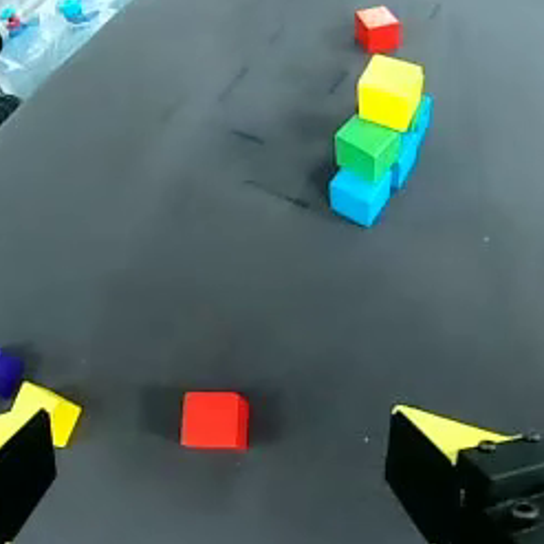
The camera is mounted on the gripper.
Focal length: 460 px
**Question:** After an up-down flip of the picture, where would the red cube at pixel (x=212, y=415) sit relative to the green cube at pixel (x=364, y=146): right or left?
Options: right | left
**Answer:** left

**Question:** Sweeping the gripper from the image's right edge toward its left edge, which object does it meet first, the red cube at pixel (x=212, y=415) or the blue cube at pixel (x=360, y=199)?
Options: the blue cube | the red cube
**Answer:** the blue cube

